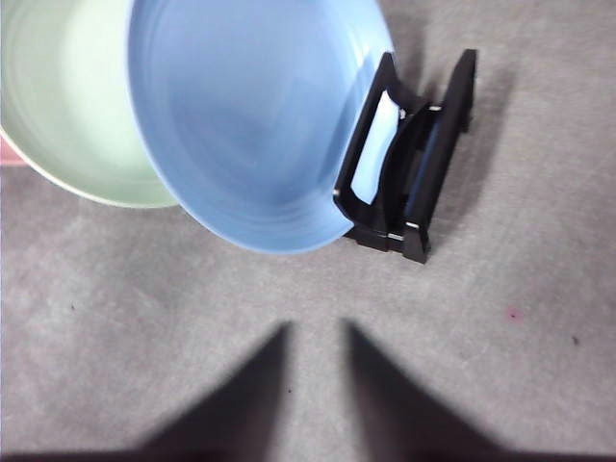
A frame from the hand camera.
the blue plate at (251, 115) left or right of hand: Left.
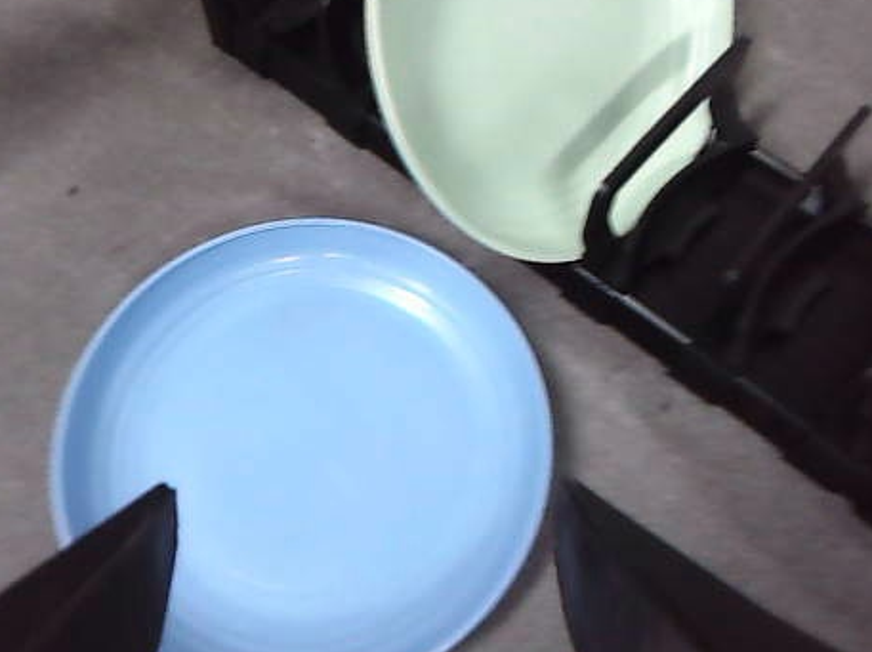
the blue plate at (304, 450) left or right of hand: Left.
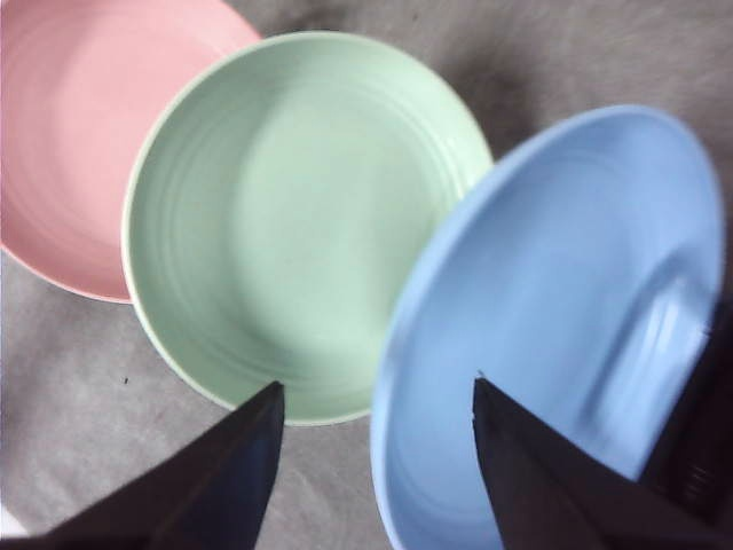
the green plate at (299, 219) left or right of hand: Left.
